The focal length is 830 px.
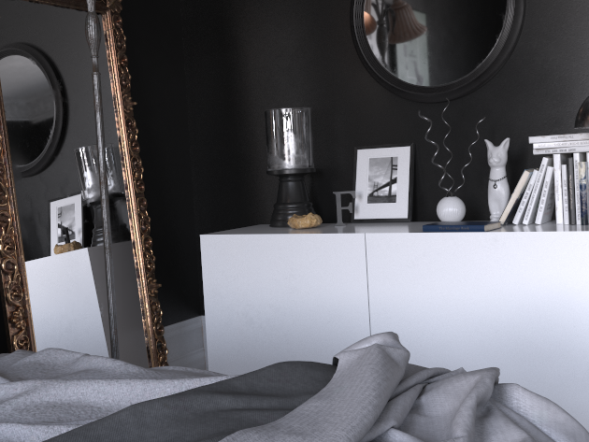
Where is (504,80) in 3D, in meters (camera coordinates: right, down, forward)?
(1.02, -0.68, 3.99)

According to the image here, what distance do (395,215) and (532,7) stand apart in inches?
47.8

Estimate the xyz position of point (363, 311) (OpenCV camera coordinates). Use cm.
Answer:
(31, 41, 376)

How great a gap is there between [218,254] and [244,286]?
0.21 m

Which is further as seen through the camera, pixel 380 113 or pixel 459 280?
pixel 380 113

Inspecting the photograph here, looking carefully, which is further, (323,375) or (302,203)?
(302,203)

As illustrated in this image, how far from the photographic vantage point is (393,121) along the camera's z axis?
14.1 feet

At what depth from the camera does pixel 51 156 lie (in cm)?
393

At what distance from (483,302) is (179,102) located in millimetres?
2317

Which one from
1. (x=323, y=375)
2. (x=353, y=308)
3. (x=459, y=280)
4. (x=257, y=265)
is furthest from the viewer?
(x=257, y=265)

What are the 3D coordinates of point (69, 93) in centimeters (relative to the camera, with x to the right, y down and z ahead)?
(-110, -62, 407)

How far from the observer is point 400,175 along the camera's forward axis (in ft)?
13.9

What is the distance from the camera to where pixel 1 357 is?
2.52 meters

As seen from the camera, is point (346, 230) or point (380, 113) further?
point (380, 113)

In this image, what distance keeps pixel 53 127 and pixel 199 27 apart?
1299 mm

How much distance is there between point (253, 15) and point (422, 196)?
4.71 ft

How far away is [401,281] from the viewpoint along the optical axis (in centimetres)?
365

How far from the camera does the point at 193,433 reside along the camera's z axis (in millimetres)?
1598

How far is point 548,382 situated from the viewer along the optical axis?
11.0ft

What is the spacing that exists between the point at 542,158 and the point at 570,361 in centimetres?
107

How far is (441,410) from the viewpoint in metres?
1.77

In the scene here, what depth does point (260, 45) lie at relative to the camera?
4680 mm

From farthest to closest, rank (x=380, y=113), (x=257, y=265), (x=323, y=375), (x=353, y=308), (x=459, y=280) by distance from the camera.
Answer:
(x=380, y=113) > (x=257, y=265) > (x=353, y=308) > (x=459, y=280) > (x=323, y=375)
